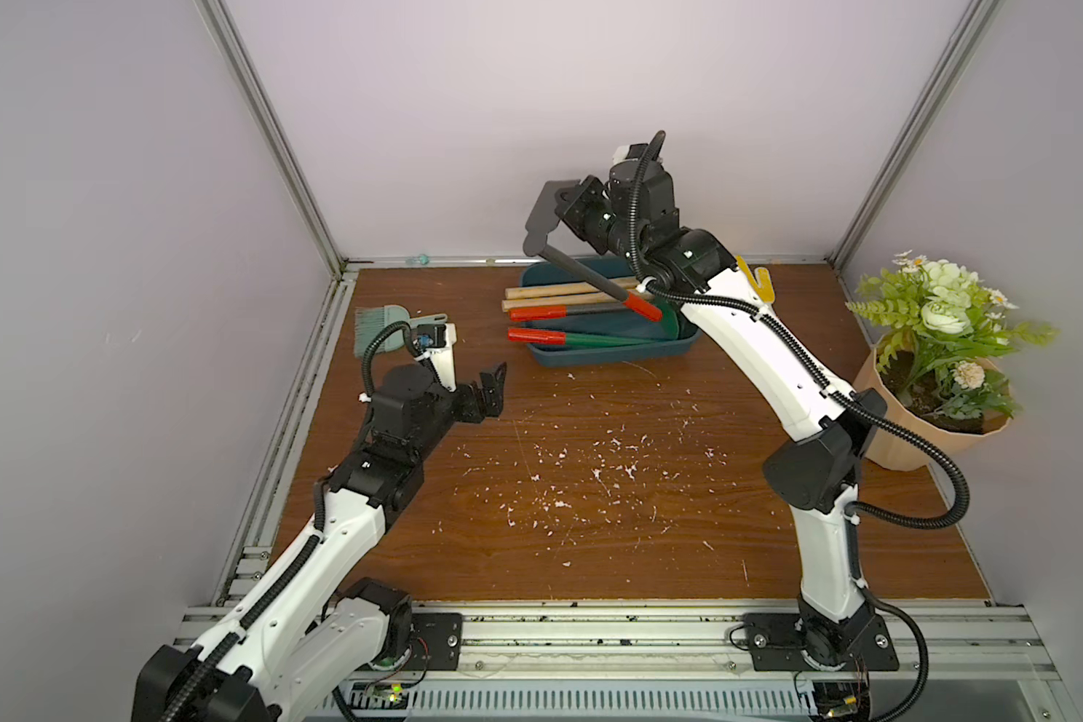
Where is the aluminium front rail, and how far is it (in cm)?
(560, 654), 74.3 cm
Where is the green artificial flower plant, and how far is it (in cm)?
(942, 334), 73.3 cm
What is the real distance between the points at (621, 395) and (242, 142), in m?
0.86
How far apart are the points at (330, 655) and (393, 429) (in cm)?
23.6
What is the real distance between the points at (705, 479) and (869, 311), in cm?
37.7
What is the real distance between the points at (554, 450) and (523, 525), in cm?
13.9
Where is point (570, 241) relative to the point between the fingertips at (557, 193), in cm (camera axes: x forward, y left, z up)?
-3.7, -1.9, -7.4
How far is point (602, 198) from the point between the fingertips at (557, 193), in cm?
10.7
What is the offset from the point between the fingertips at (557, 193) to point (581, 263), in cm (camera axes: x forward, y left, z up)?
7.0, -3.8, -9.6
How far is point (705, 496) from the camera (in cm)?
88.5
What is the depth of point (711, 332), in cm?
56.3
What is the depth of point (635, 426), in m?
0.97
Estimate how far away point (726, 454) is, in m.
0.93
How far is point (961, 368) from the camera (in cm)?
81.6
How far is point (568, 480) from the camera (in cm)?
89.9
